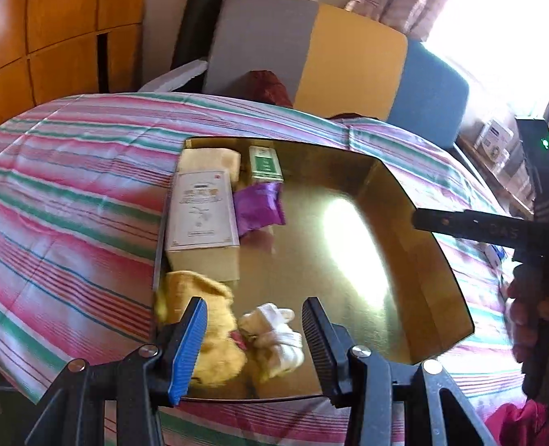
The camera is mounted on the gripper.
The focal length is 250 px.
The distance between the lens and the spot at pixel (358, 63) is 31.3in.
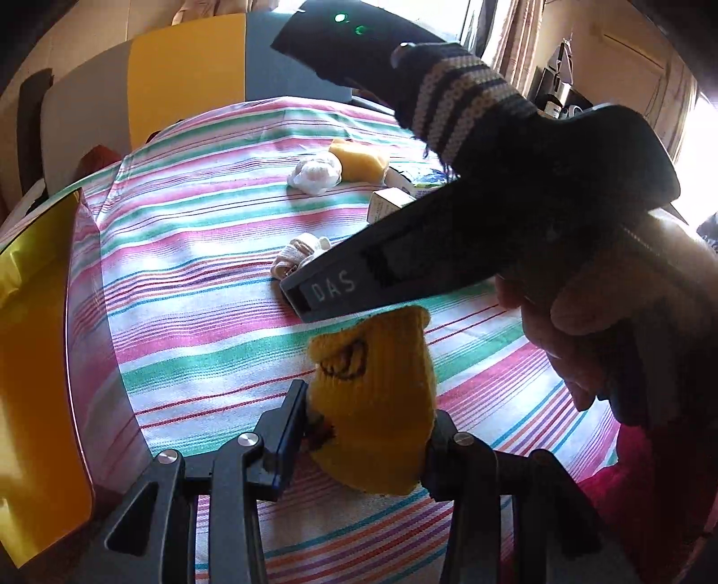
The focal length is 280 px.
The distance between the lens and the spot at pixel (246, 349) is 5.4in.
